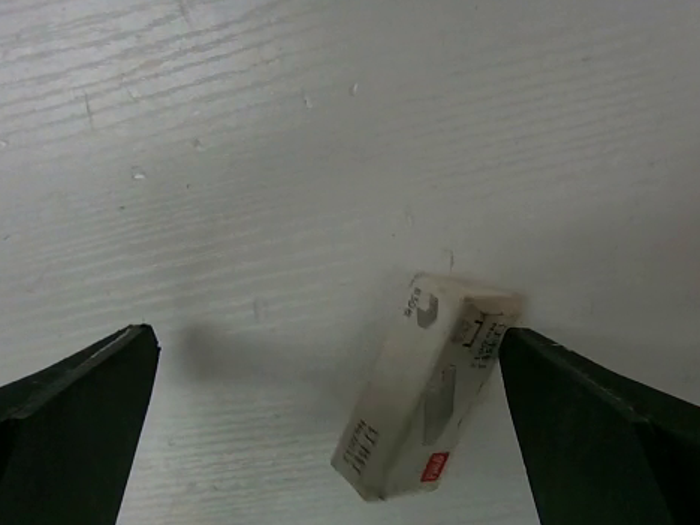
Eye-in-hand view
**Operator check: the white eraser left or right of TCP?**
right

